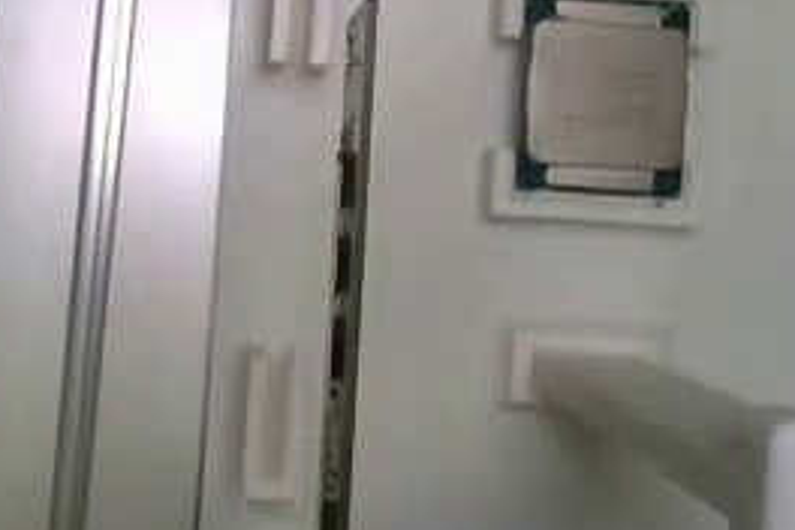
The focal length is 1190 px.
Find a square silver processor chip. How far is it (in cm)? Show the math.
Pixel: (603, 112)
Endpoints: (602, 192), (609, 0)
Apparent span = √((609 - 602)² + (192 - 0)²) = 192 px
Real span ≈ 5.1 cm
Depth = focal length × real span / apparent span = 1190 × 5.1 / 192 = 31.6 cm
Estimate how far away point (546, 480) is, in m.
0.321
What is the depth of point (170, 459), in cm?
32.4
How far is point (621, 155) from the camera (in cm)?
31.3
